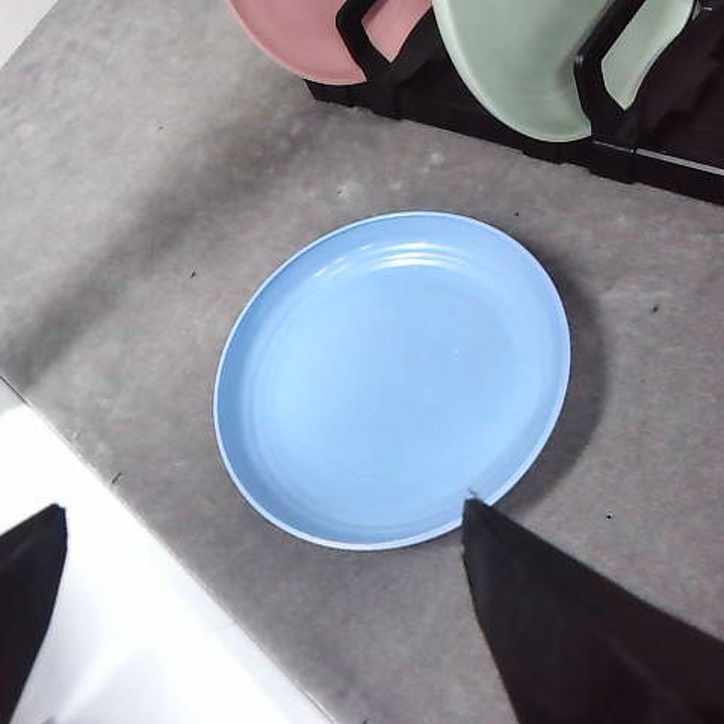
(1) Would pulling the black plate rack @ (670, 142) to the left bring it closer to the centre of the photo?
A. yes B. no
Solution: A.
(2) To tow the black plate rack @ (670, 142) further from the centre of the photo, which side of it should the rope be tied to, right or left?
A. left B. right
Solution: B.
